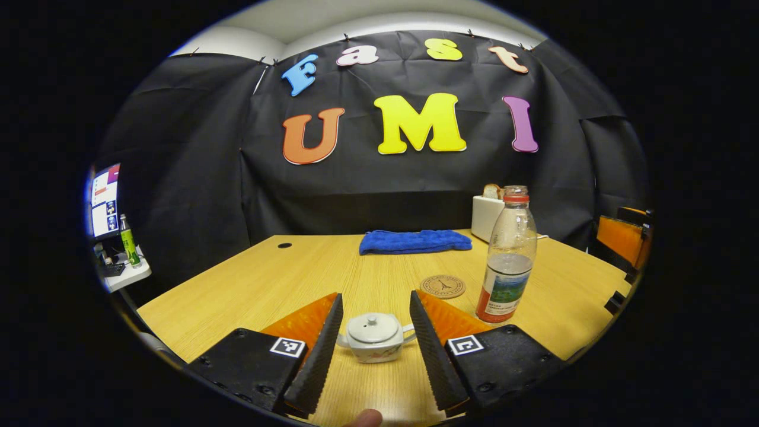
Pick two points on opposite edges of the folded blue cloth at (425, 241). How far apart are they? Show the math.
True size: about 32.6 cm
Edge pixels: (360, 242), (471, 241)
Size in the image = sqrt((471 - 360)^2 + (242 - 241)^2) = 111 px
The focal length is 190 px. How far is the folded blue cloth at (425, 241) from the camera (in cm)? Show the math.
Depth = focal length * true size / size in the image = 190 * 32.6 / 111 = 55.8 cm
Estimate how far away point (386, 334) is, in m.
0.13
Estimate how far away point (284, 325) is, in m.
0.08
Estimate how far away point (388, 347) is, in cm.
12.1
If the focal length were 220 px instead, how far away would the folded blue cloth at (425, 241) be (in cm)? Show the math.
Depth = focal length * true size / size in the image = 220 * 32.6 / 111 = 64.6 cm
